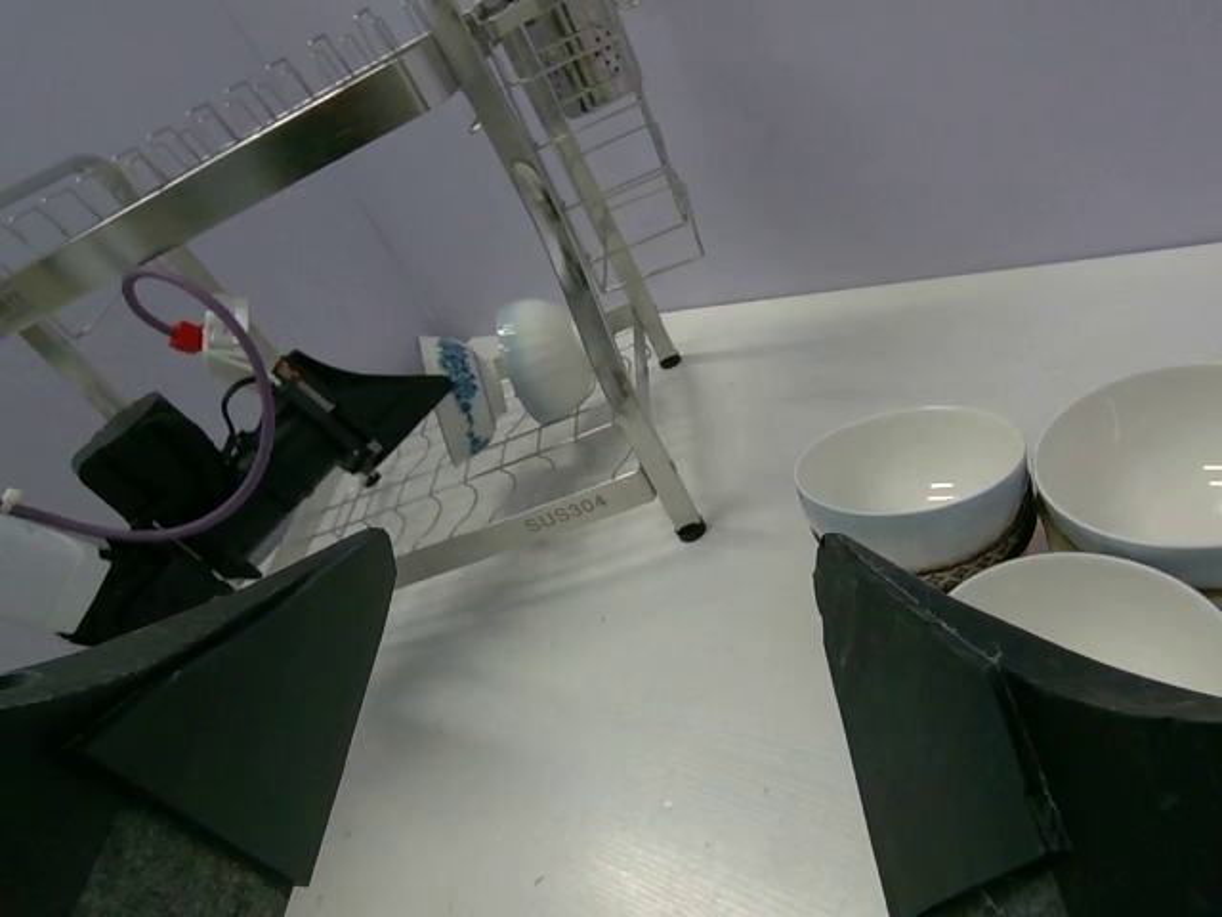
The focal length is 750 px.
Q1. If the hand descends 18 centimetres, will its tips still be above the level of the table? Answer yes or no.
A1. yes

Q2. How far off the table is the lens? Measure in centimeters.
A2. ~38.2 centimetres

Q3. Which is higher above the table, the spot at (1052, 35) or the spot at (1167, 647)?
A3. the spot at (1052, 35)

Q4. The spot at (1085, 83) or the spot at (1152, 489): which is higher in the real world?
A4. the spot at (1085, 83)

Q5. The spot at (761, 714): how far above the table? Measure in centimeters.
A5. ~0.0 centimetres

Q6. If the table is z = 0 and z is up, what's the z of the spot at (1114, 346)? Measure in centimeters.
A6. ~0.0 centimetres

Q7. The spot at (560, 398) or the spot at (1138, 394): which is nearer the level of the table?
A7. the spot at (560, 398)

